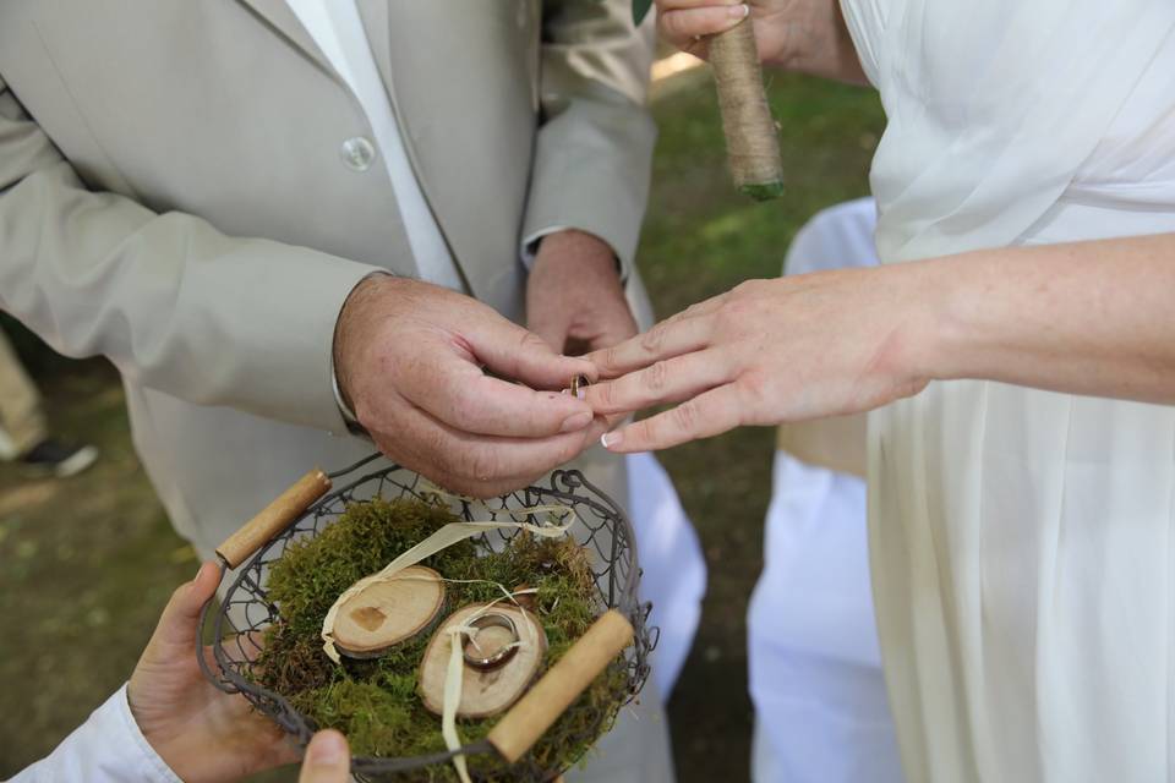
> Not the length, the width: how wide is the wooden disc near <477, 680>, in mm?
63 millimeters
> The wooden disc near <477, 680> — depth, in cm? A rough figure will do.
66 centimeters
